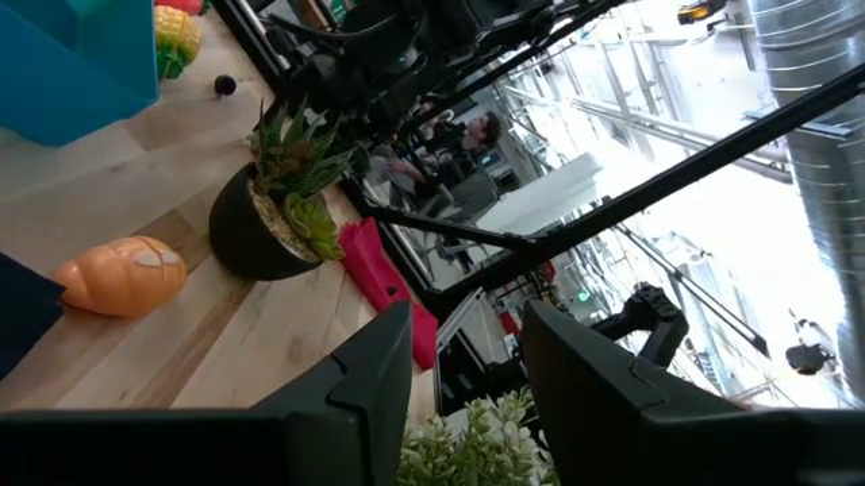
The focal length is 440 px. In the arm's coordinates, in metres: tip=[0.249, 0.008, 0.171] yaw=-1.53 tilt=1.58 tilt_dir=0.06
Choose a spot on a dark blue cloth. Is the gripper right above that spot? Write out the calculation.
Dark blue cloth: at (31, 311)
Going straight down, the gripper lands: below the image
Gap right in the image ≈ -0.068 m
Gap up in the image ≈ 0.077 m
Image right, in the arm's axes = (cos(yaw), sin(yaw)) = (cos(-1.53), sin(-1.53)) = (0.041, -0.999)
Image up, in the arm's axes = (-sin(yaw), cos(yaw)) = (0.999, 0.041)
Move = gap right × image right + gap up × image up = -0.068 × (0.041, -0.999) + 0.077 × (0.999, 0.041) = (0.074, 0.071) m
New position = tip + move = (0.249, 0.008) + (0.074, 0.071) = (0.323, 0.079) m
Length of the move = √(0.074² + 0.071²) = 0.103 m
Lined up (within 0.02 m)? 0.103 ≥ 0.02, so no
